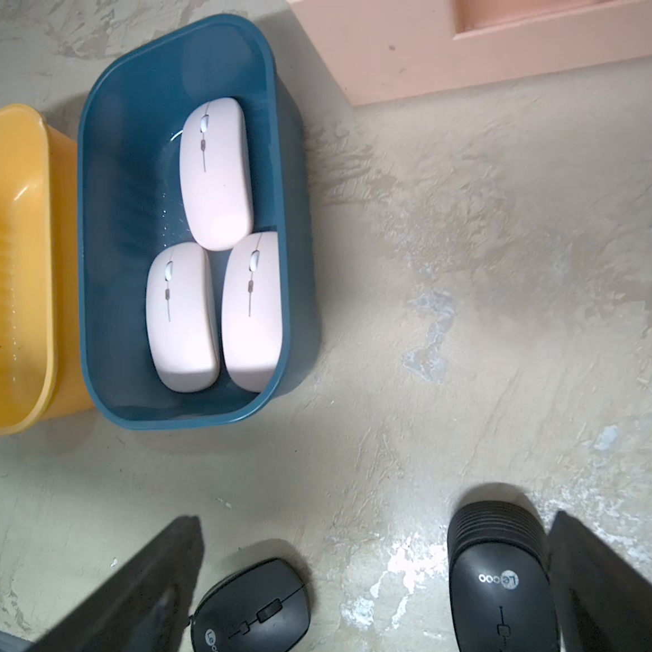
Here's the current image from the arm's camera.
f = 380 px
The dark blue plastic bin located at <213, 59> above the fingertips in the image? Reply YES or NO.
YES.

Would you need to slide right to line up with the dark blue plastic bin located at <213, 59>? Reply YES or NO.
NO

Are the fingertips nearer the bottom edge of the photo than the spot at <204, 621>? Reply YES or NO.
NO.

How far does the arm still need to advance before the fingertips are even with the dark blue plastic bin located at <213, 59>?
Something like 261mm.

